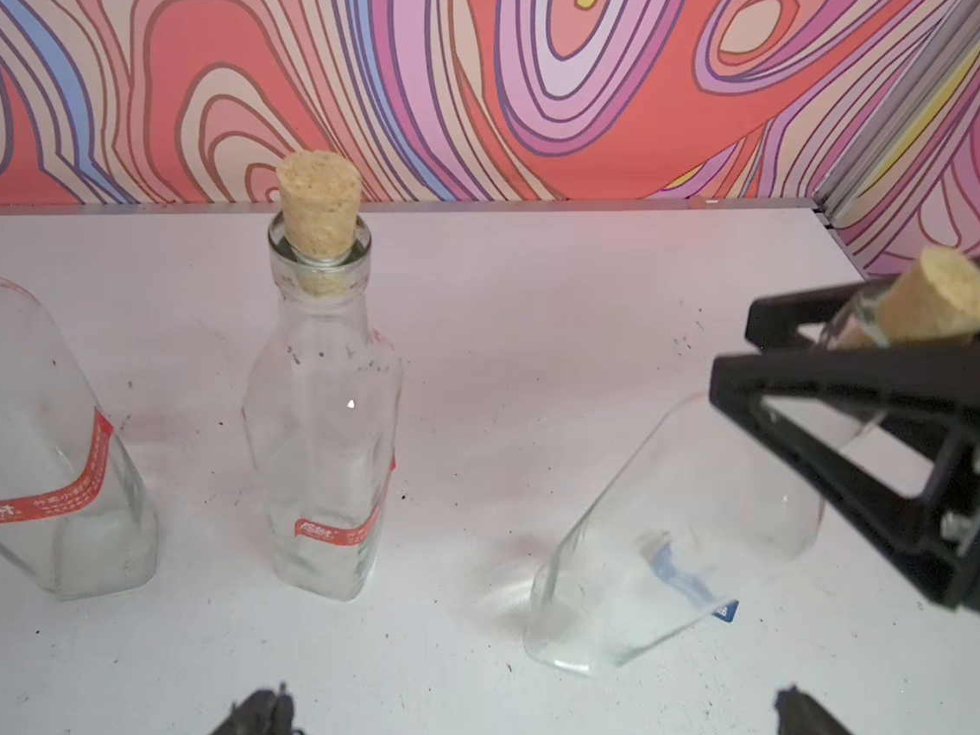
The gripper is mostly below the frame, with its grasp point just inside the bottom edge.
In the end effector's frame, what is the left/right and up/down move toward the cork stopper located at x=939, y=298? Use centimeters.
9.9 centimeters right, 4.5 centimeters up
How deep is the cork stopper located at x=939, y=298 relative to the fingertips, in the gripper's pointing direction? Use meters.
0.070 meters
